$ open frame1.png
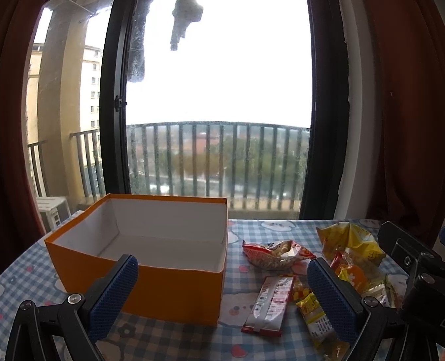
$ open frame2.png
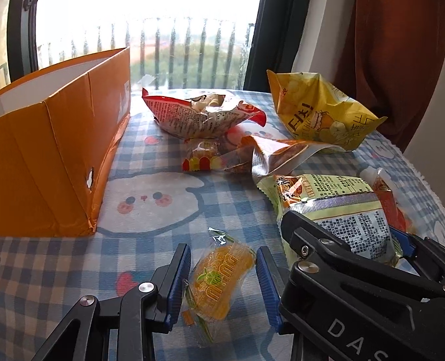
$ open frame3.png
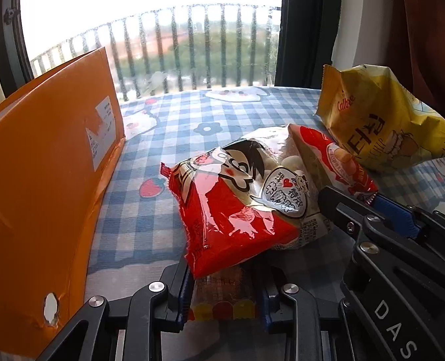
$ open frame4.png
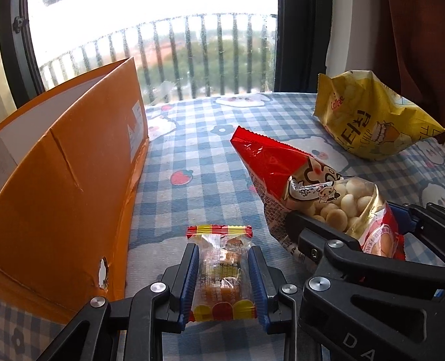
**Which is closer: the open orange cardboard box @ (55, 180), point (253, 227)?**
open orange cardboard box @ (55, 180)

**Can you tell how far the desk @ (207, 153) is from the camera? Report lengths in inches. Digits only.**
8.8

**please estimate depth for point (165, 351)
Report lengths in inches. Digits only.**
3.4

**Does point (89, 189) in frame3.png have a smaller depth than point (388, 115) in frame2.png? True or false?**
True

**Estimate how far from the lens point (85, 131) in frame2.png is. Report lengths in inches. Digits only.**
4.5

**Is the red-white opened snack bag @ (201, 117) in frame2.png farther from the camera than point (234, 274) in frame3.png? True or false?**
True

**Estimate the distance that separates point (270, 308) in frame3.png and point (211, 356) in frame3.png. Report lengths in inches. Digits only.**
2.1

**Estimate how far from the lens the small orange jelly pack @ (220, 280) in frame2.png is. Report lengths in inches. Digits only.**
3.5

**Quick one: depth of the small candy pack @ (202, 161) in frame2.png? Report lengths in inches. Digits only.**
8.1

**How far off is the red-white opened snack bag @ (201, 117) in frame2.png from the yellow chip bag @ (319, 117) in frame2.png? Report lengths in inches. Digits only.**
5.4

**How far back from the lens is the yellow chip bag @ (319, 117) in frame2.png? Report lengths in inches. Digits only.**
8.4

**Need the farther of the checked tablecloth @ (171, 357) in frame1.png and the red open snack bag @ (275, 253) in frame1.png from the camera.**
red open snack bag

